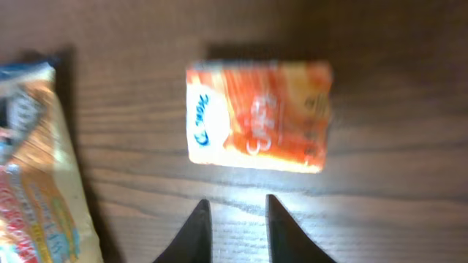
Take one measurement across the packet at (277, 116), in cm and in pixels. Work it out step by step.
Real size ≈ 7.2 cm
Opposite edges: (186, 116), (329, 117)
Size in pixels = √((329 − 186)² + (117 − 116)²) = 143 px
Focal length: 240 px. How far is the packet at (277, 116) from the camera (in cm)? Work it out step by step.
Distance from the camera = focal length × real size ÷ size in pixels = 240 × 7.2 ÷ 143 = 12.1 cm
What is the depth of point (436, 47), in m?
0.116
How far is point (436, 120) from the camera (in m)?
0.123
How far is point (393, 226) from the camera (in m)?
0.141
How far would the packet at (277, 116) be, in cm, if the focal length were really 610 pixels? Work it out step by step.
Distance from the camera = focal length × real size ÷ size in pixels = 610 × 7.2 ÷ 143 = 30.7 cm
